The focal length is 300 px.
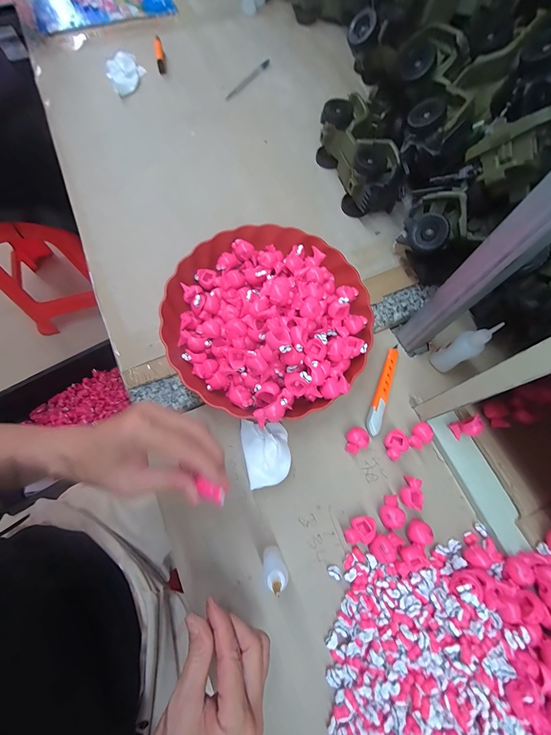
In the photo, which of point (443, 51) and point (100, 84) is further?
point (100, 84)

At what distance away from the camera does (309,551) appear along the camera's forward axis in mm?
321

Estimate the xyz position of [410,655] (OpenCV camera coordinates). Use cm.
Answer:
(12.5, 26.8, 27.9)

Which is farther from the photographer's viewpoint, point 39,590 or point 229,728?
point 39,590

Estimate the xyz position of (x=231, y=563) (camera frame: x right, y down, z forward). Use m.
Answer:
(-0.047, 0.206, 0.316)

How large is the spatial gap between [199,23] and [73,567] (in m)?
1.072

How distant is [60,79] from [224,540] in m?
0.833

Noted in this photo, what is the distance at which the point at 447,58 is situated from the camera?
38.8 centimetres

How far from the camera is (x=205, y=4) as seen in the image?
27.24 inches

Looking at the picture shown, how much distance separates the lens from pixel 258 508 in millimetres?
336

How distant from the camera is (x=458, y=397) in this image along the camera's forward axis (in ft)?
0.985

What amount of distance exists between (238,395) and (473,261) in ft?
0.869

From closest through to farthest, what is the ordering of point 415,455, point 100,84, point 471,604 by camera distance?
point 471,604 < point 415,455 < point 100,84

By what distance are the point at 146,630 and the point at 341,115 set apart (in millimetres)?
739

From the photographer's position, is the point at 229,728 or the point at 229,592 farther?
the point at 229,592

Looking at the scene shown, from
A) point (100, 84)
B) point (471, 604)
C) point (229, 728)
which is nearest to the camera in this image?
point (229, 728)

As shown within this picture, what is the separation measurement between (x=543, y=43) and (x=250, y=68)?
1.640ft

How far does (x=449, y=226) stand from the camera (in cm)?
36.8

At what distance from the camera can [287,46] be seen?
2.063 feet

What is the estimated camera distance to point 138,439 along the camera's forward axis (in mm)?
216

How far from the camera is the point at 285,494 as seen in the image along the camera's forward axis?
1.124 ft

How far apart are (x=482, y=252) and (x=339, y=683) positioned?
1.345 ft

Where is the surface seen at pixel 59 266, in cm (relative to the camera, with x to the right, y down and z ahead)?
(-87.3, -41.0, 121.4)
